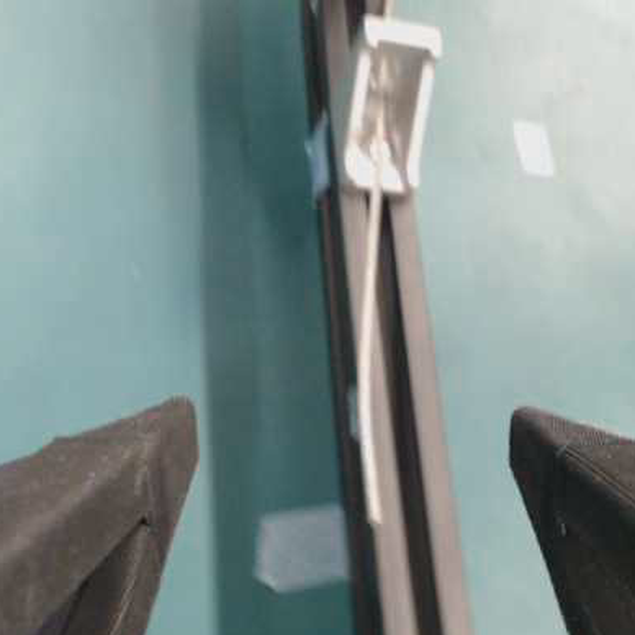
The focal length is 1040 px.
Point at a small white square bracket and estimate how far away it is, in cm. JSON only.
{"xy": [395, 53], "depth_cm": 24.8}
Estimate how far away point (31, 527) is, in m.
0.11
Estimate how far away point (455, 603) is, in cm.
22.0
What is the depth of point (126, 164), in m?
0.29
